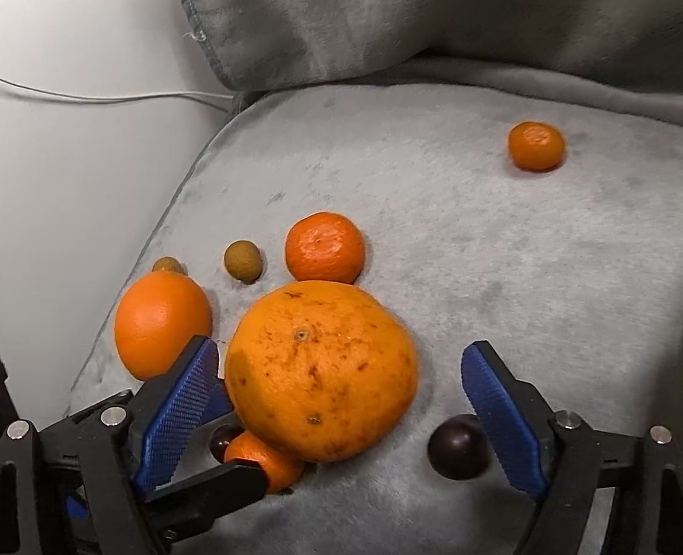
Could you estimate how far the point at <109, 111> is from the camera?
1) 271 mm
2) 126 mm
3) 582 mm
1) 271 mm
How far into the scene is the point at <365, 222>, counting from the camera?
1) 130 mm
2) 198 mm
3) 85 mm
2) 198 mm
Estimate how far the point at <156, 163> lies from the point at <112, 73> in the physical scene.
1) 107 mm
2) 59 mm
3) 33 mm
1) 107 mm
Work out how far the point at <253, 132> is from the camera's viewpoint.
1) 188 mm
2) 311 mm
2) 311 mm
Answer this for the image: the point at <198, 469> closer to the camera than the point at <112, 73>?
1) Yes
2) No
1) Yes
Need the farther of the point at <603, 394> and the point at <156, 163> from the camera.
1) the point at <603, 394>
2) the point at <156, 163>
2) the point at <156, 163>
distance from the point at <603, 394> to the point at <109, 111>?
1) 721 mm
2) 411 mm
2) 411 mm
